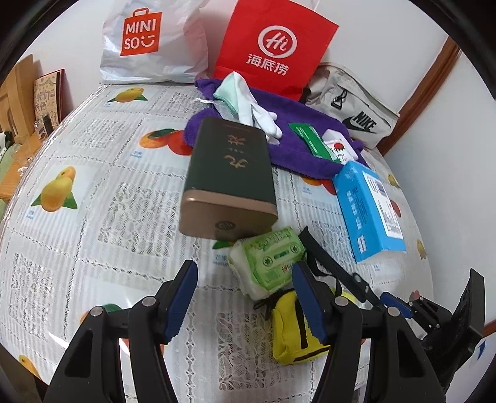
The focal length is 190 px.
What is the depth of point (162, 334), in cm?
6.0
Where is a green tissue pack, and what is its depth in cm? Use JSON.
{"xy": [268, 259], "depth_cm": 17.0}
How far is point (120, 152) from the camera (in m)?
0.200
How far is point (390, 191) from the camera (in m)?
0.411
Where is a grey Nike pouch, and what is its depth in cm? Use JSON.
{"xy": [350, 105], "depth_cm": 39.5}
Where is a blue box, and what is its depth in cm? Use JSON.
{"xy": [369, 207], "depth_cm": 22.2}
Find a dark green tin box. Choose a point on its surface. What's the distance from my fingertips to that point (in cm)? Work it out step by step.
Where the fingertips would meet: pixel (244, 265), depth ≈ 13.1 cm
Dark green tin box: pixel (229, 174), depth ≈ 15.5 cm
Ahead = object depth − fingertip depth = 15.5 − 13.1 = 2.4 cm
Right of the fingertips ≈ -1.2 cm
Down from the fingertips ≈ -6.9 cm
Distance = √(ahead² + right² + down²) = √(2.4² + (-1.2)² + (-6.9)²) = 7.4 cm
